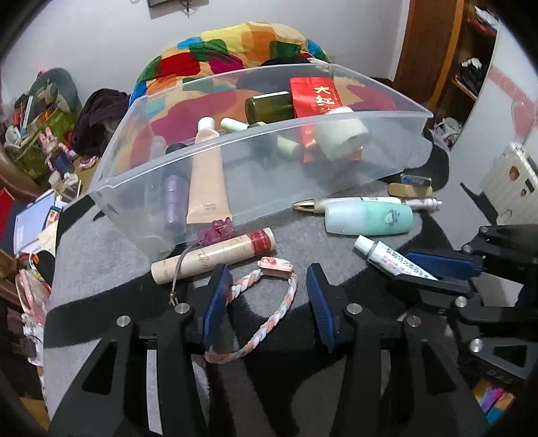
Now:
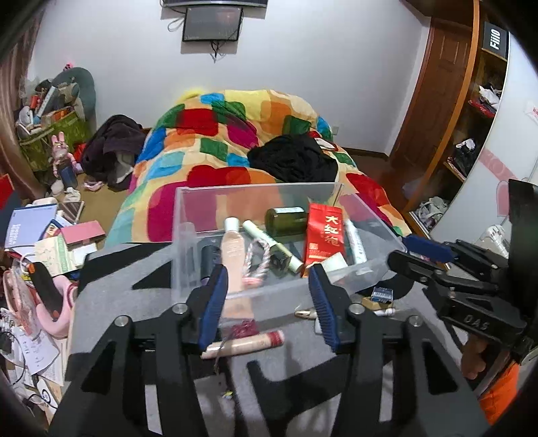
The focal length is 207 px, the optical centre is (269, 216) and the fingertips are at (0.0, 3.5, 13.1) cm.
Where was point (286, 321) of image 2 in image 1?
[284, 219]
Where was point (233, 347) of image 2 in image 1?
[199, 258]
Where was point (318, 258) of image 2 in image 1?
[315, 132]
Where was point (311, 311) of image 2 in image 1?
[316, 201]
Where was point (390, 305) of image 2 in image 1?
[429, 191]
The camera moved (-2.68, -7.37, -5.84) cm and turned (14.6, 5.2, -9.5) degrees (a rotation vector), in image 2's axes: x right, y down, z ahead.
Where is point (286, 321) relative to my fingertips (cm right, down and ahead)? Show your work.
Match in image 1: (284, 219)
Lens distortion: too large to triangulate
Depth by eye ~ 20.4 cm
Right of the camera ~ 1.9 cm
Down from the camera ~ 11.4 cm
Offset = (right, down, depth) - fingertips = (1.9, 11.4, 20.4) - (0.0, 3.5, 13.1) = (1.9, 7.9, 7.3) cm
Between the fingers? no
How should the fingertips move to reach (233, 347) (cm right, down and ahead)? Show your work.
Match in image 1: (199, 258)
Lens distortion: significant, but it mostly cancels in the depth
Without the rotation = (199, 258) rotated by (-14.6, -5.2, 9.5) degrees = (159, 304)
Shift in x = 159 - 233 = -74 px
Pixels from centre = 159 - 269 = -110 px
Depth = (focal length * move right - pixels from centre * move ahead) / shift = (207 * (-2.68) - (-110) * (-5.84)) / (-74) = (-554.76 - 642.4) / (-74) = -1197.16 / (-74) = 16.2 cm
Right of the camera ~ -3.3 cm
Down from the camera ~ 12.0 cm
Offset = (right, down, depth) - fingertips = (-3.3, 12.0, 16.2) - (0.0, 3.5, 13.1) = (-3.3, 8.5, 3.1) cm
Between the fingers? no
